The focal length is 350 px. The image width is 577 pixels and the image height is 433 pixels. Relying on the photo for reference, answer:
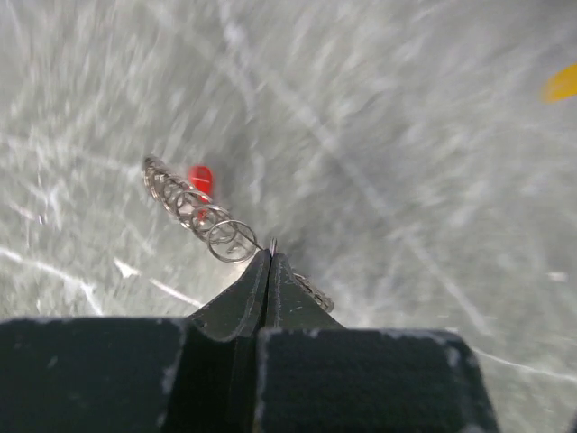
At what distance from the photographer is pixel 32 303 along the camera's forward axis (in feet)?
1.032

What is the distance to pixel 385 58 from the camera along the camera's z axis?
0.317 meters

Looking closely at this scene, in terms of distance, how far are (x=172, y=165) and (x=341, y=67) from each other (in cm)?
17.6

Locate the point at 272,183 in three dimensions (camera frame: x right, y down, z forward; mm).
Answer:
(-13, -31, 316)

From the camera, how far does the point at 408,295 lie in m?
0.313

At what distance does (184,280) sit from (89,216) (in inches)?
4.07

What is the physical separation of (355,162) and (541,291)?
202mm

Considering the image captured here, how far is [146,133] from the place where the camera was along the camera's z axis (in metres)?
0.317

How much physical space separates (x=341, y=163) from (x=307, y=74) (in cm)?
8.6

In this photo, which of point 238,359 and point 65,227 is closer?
point 238,359

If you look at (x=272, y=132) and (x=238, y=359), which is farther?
(x=272, y=132)

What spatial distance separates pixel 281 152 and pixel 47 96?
220 millimetres

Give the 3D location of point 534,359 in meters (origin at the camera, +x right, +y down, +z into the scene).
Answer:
(0.220, 0.126, 0.312)

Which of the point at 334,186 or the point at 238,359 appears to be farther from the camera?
the point at 334,186

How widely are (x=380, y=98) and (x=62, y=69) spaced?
29.0 cm

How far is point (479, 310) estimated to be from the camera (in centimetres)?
31.2

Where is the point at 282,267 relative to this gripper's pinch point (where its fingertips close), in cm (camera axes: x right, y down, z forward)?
(0.4, -0.1, -2.8)

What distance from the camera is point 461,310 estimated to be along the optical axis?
1.025 feet

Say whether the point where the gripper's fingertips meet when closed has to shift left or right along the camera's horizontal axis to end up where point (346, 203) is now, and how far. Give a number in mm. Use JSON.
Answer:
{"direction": "right", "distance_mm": 59}

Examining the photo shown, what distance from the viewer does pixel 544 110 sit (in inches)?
12.40

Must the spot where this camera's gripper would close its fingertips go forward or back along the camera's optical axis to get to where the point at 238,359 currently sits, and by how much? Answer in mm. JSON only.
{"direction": "back", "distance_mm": 99}

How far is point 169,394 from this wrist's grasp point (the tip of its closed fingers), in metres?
0.116

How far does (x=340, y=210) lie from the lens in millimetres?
315

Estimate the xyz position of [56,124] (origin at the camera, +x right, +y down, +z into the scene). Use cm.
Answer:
(-21.0, -8.5, 31.7)

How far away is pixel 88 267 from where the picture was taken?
1.034 ft
